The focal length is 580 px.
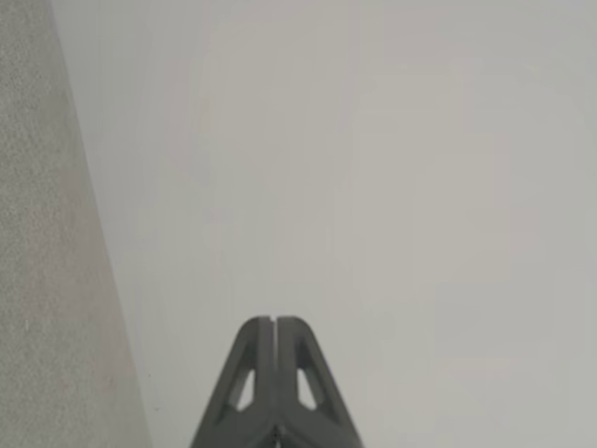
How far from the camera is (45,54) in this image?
1.123ft

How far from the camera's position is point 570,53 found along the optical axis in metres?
0.46

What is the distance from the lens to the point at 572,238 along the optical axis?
51.4 cm

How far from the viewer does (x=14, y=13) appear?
0.30 metres

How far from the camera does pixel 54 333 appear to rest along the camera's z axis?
32.2 cm

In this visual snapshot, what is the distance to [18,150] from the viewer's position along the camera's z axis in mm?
295

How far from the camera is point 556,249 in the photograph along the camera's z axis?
0.52 m
